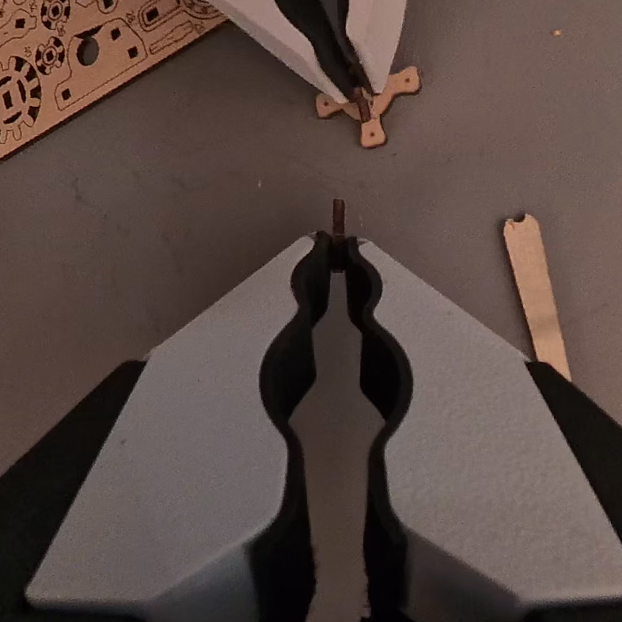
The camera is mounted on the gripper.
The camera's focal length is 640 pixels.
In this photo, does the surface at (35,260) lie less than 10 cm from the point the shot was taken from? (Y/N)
N

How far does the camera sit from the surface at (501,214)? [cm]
Maybe 15.9 cm.

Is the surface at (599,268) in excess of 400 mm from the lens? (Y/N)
N

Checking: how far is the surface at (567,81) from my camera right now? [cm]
That's 15.2 cm.

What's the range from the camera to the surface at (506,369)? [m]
Depth: 0.092 m.

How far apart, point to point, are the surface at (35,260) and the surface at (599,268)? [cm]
About 18.0 cm, straight-line.

